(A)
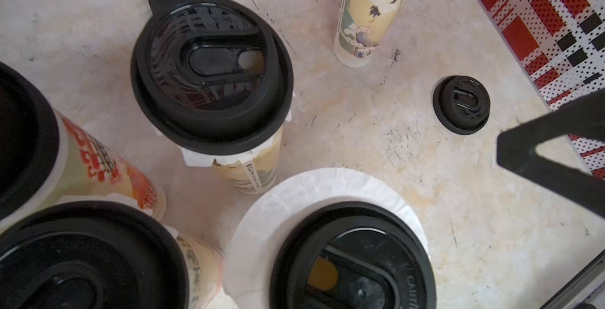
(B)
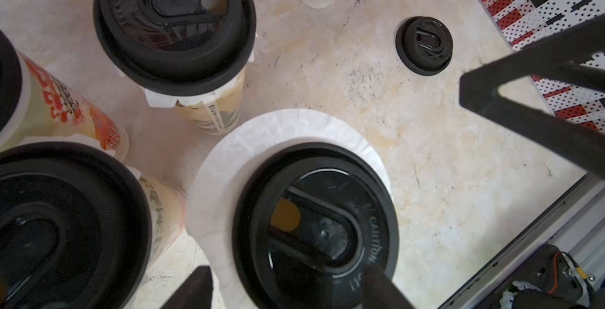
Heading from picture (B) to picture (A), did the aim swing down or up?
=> Up.
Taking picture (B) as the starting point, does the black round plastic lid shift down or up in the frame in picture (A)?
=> Down.
